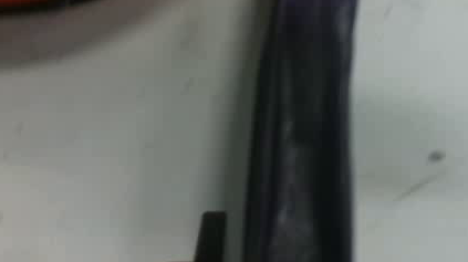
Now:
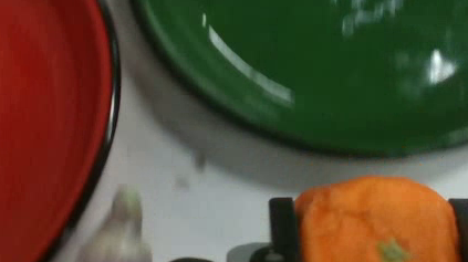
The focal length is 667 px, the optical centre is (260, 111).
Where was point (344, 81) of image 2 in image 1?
out of view
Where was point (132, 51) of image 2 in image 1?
out of view
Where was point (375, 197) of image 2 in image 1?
out of view
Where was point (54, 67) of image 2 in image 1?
out of view
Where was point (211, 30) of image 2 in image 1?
out of view
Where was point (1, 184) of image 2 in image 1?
out of view
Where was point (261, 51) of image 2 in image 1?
out of view
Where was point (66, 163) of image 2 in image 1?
out of view
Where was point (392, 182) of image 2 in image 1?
out of view
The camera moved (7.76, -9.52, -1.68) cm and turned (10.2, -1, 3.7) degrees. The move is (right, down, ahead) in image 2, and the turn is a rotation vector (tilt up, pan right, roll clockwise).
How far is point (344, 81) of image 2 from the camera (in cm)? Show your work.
Match in image 1: out of view, so can't triangulate
Depth by eye ≈ 30.3 cm
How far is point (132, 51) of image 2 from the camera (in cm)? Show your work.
Match in image 1: out of view, so can't triangulate
Depth by eye ≈ 31.6 cm
